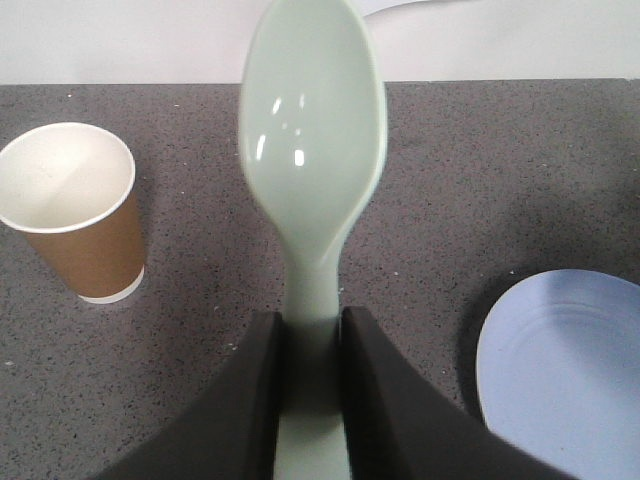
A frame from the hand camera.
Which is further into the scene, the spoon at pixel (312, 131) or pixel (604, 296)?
pixel (604, 296)
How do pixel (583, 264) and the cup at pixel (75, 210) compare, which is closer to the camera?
the cup at pixel (75, 210)
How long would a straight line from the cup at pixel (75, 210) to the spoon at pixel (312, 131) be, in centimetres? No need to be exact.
30 centimetres
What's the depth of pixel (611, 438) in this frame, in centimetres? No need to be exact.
38 centimetres
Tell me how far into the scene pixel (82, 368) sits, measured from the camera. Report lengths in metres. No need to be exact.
0.37 metres
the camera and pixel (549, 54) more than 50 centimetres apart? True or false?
true
